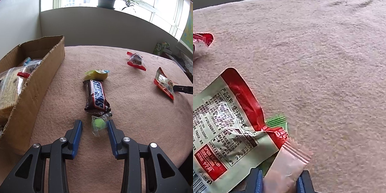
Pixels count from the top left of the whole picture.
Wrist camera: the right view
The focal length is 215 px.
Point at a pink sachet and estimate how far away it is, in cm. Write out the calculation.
Position in the image: (282, 177)
Edge pixels: (266, 172), (291, 188)
Size in pixels = √((291 - 266)² + (188 - 172)²) = 30 px
True size ≈ 1.7 cm
Distance = focal length × true size / size in pixels = 215 × 1.7 / 30 = 12.2 cm
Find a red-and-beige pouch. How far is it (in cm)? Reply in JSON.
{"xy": [202, 145], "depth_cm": 12.9}
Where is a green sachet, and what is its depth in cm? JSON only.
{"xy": [275, 122], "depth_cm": 14.9}
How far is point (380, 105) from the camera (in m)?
0.142
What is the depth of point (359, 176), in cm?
12.0
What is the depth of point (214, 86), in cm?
15.0
